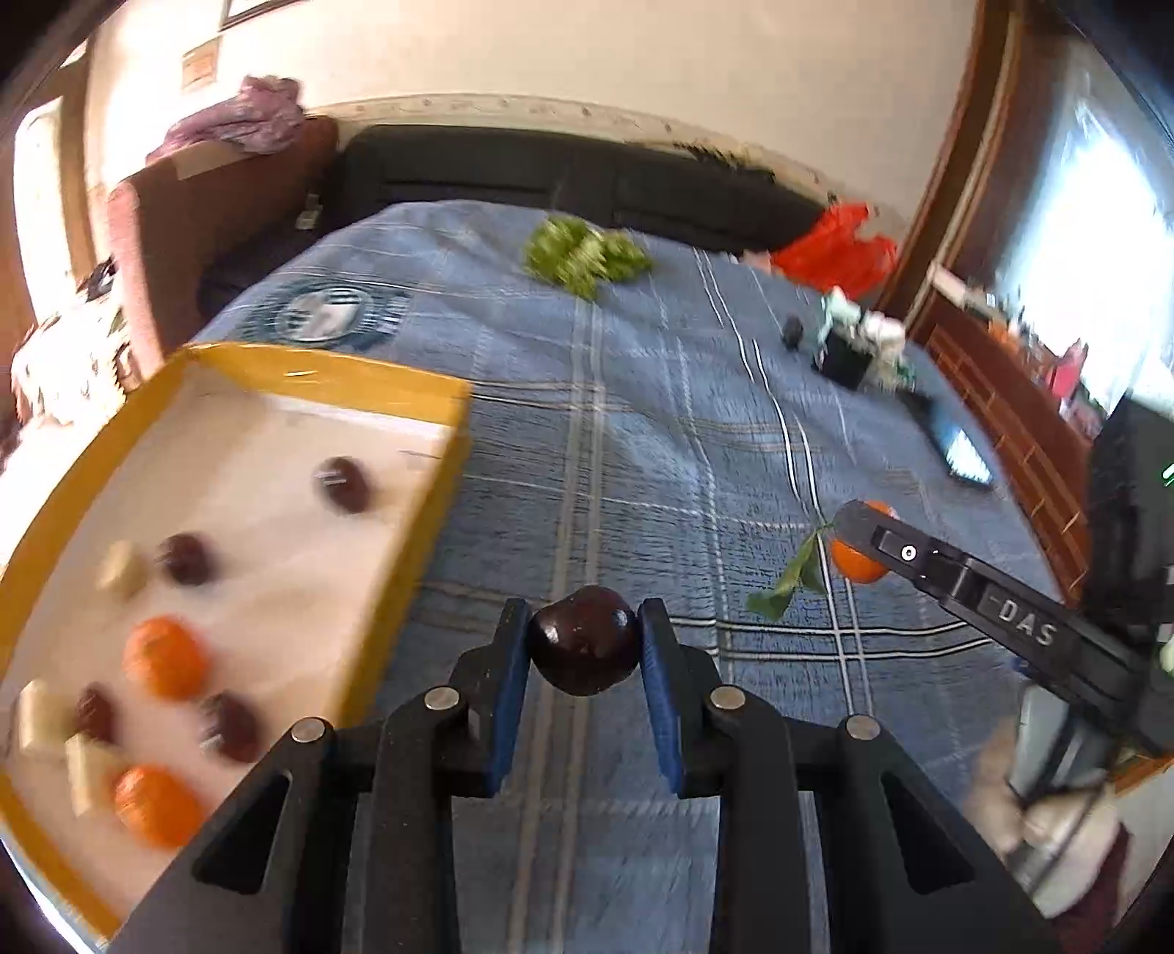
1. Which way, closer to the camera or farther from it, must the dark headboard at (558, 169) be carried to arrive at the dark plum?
closer
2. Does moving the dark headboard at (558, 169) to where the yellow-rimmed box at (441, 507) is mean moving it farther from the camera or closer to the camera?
closer
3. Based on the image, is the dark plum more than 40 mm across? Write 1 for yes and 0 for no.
0
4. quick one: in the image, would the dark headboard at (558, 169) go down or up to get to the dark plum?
down
